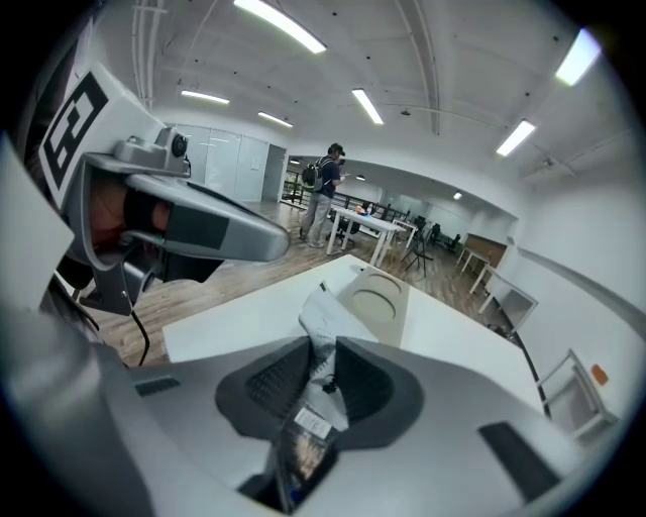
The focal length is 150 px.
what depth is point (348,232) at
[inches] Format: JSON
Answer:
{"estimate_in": 103.2}
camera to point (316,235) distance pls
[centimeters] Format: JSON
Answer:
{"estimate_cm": 259.4}
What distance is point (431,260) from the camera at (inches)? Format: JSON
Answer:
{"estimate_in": 101.1}
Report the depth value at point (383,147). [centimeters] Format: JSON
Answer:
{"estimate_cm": 359.3}
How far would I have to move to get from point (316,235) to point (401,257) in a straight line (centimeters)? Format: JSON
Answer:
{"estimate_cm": 204.2}
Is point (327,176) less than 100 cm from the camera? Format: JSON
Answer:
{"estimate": false}
